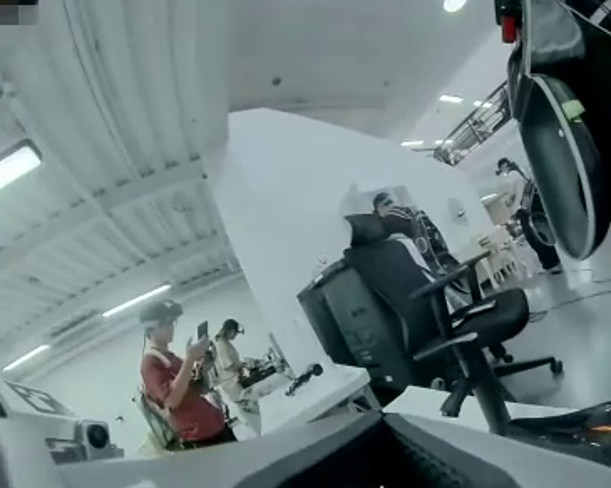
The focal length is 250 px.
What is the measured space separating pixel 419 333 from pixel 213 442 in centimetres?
124.7

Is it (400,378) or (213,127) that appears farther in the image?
(213,127)

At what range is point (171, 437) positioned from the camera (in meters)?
1.122

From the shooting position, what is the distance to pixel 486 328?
28.18 inches

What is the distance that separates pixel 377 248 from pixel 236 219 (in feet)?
3.679

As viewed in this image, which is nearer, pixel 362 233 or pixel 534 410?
pixel 534 410

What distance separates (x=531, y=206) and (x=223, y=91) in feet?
10.075

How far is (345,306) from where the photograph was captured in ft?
4.994

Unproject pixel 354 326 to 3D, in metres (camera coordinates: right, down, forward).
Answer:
(0.288, 0.513, 1.498)

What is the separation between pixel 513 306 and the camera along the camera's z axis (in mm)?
736

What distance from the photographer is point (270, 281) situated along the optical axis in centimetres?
183.1

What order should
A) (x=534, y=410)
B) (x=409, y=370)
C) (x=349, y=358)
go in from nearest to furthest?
(x=534, y=410)
(x=409, y=370)
(x=349, y=358)

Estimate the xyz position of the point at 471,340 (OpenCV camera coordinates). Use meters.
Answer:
(0.219, 0.126, 0.272)

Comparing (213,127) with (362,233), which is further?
(213,127)

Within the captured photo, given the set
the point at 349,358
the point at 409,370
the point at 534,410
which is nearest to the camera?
the point at 534,410

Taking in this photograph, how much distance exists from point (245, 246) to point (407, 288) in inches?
48.26

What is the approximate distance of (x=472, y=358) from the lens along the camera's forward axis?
266 mm

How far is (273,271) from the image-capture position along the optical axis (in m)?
1.877

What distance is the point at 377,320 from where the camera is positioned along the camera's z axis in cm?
127.6

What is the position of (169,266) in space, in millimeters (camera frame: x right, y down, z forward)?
(-1978, 272, 3694)

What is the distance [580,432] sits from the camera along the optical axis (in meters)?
0.113

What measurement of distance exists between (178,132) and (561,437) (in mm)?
2616

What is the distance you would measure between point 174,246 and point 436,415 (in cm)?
391.0
